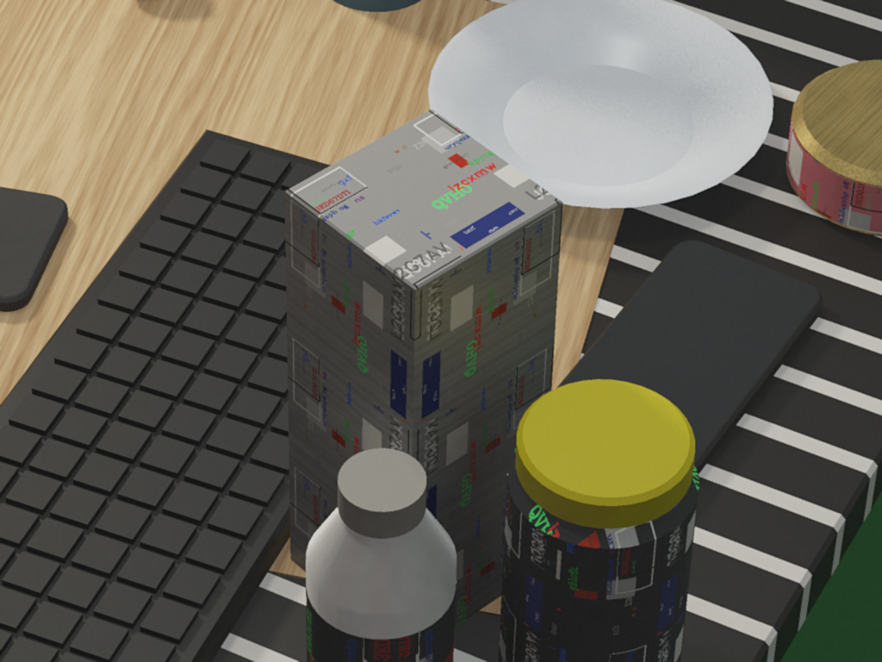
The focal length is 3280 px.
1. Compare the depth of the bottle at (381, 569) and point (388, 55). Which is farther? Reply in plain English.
Between the bottle at (381, 569) and point (388, 55), the one lying at greater depth is point (388, 55).
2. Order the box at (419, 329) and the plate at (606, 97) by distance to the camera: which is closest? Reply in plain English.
Looking at the box at (419, 329) and the plate at (606, 97), what sits nearer the lens is the box.
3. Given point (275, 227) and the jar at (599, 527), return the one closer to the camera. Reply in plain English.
Depth-wise, of point (275, 227) and the jar at (599, 527), the nearer is the jar at (599, 527).
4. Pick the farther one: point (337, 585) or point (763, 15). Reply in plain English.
Out of point (337, 585) and point (763, 15), the one further from the camera is point (763, 15).
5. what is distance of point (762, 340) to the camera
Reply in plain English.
From the viewpoint of this photo, point (762, 340) is 1.33 m away.
